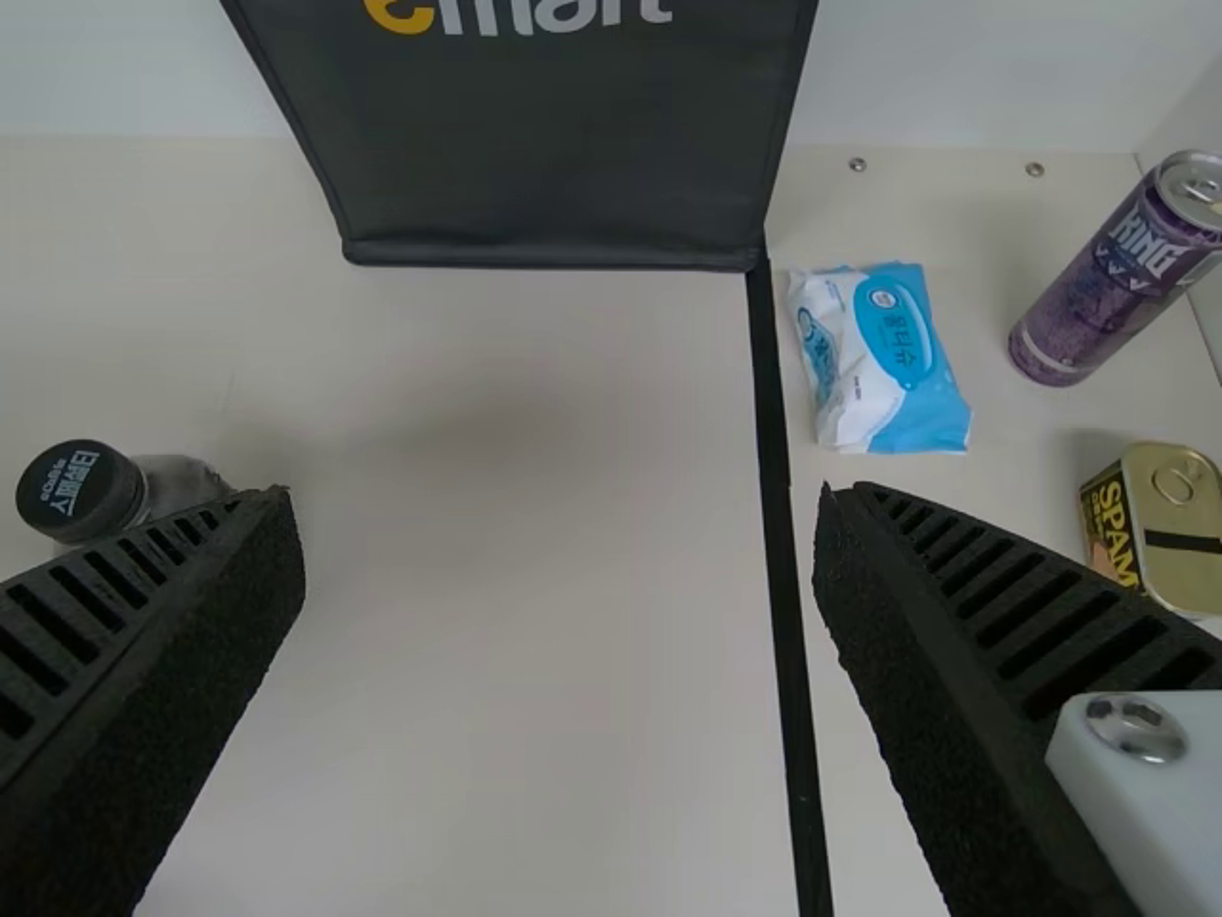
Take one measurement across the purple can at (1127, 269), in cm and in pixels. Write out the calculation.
Actual size ≈ 5.4 cm
Edges: (1093, 239), (1167, 305)
Apparent size = √((1167 − 1093)² + (305 − 239)²) = 99 px
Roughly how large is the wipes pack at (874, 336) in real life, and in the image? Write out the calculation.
Actual size ≈ 11.7 cm
Edges: (860, 271), (899, 452)
Apparent size = √((899 − 860)² + (452 − 271)²) = 185 px
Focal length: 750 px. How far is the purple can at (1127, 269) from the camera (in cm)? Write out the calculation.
Distance from the camera = focal length × actual size / apparent size = 750 × 5.4 / 99 = 40.9 cm
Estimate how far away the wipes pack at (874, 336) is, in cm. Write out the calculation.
Distance from the camera = focal length × actual size / apparent size = 750 × 11.7 / 185 = 47.4 cm
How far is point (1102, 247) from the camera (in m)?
0.41
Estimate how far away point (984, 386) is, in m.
0.50
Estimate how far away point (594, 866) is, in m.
0.38
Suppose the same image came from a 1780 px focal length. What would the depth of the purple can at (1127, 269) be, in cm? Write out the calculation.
Distance from the camera = focal length × actual size / apparent size = 1780 × 5.4 / 99 = 97.1 cm
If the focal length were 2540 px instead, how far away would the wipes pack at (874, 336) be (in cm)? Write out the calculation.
Distance from the camera = focal length × actual size / apparent size = 2540 × 11.7 / 185 = 160.6 cm
